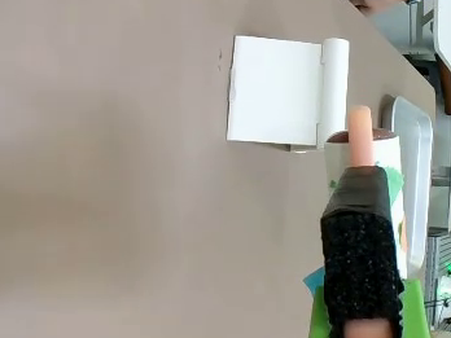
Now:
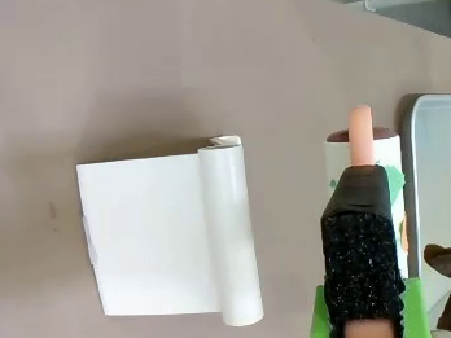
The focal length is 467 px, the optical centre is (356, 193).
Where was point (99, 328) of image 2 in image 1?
[221, 148]
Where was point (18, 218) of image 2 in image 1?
[202, 48]
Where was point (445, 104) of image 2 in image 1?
[409, 112]
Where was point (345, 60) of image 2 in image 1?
[359, 51]
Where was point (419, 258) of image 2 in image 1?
hidden
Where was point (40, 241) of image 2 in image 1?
[209, 70]
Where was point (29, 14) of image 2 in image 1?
out of view
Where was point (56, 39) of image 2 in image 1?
out of view
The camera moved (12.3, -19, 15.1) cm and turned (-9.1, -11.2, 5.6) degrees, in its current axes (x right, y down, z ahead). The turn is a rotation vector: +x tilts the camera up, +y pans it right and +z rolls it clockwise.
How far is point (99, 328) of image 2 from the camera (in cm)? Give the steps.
Same point in image 1: (221, 148)
Lens distortion: too large to triangulate
Depth by eye ≈ 27.2 cm
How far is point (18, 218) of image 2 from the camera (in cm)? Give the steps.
Same point in image 1: (202, 48)
Lens distortion: too large to triangulate
Depth by eye ≈ 22.4 cm
